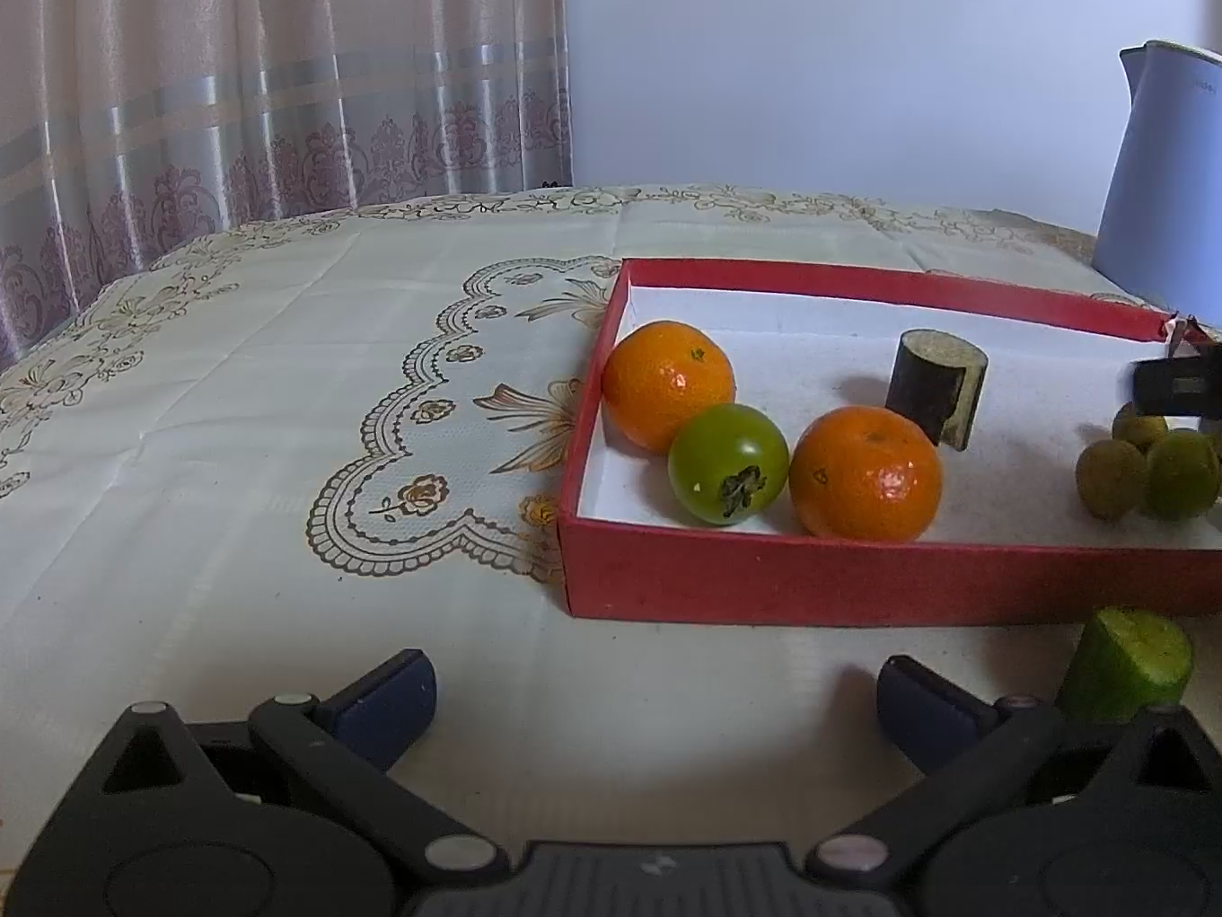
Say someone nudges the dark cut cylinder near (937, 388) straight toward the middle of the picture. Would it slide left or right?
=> left
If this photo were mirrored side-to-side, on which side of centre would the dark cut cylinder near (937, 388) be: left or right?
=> left
